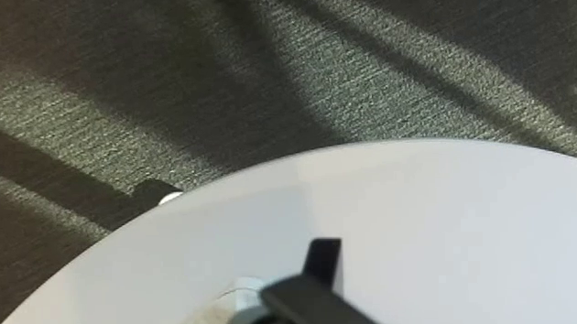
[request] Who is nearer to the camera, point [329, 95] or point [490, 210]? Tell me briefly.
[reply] Closer: point [490, 210]
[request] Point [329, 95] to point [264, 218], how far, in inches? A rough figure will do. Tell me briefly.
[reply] Straight line: 29 inches.
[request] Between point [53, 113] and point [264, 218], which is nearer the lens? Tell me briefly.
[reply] Point [264, 218] is nearer.
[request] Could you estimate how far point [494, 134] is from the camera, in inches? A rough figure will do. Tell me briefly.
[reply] It's 45 inches away.
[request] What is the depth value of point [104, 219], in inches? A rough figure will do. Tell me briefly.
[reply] Roughly 48 inches from the viewpoint.
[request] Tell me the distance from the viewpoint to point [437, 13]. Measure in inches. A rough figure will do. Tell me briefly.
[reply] Roughly 44 inches.
